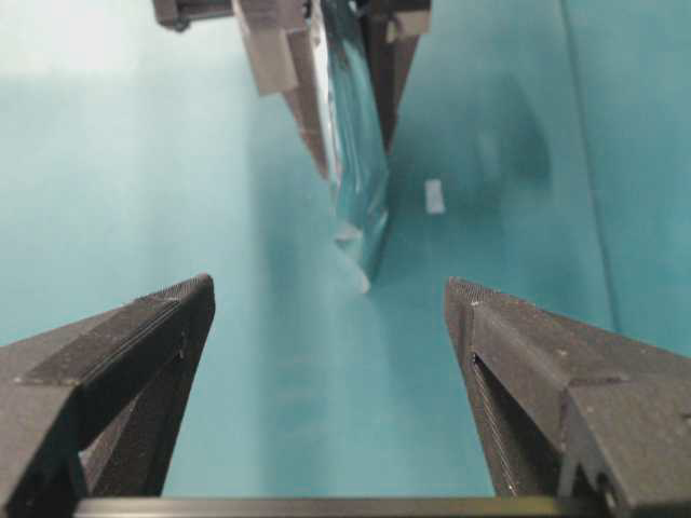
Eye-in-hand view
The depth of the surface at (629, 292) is 37.1 centimetres.
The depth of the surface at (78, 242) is 37.8 centimetres.
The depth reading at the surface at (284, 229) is 37.9 centimetres.
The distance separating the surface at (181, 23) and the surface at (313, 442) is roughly 20.9 centimetres.
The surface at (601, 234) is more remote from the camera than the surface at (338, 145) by 8.1 centimetres.
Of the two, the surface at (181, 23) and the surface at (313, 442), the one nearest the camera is the surface at (181, 23).
